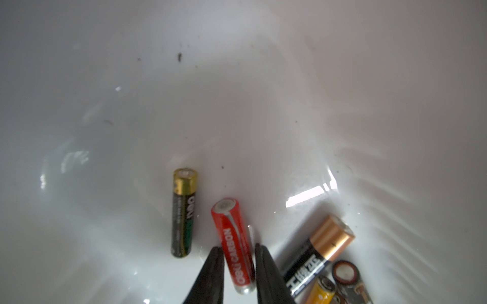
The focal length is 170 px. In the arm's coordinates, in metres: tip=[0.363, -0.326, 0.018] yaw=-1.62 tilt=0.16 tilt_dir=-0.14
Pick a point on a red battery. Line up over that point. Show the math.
Red battery: pixel (231, 236)
Where the gripper would land: (240, 254)
Gap right in the picture: about -0.005 m
Gap up in the picture: about 0.018 m
Picture right, in the arm's axes = (cos(yaw), sin(yaw)) = (cos(-1.62), sin(-1.62)) = (-0.049, -0.999)
Picture up, in the arm's axes = (-sin(yaw), cos(yaw)) = (0.999, -0.049)
Move = gap right * picture right + gap up * picture up = -0.005 * (-0.049, -0.999) + 0.018 * (0.999, -0.049) = (0.018, 0.004) m
New position = tip + move = (0.363, -0.326) + (0.018, 0.004) = (0.381, -0.322) m
Length of the move = sqrt(0.018^2 + 0.004^2) = 0.018 m
Lined up to begin with (within 0.02 m)? 0.018 < 0.02, so yes
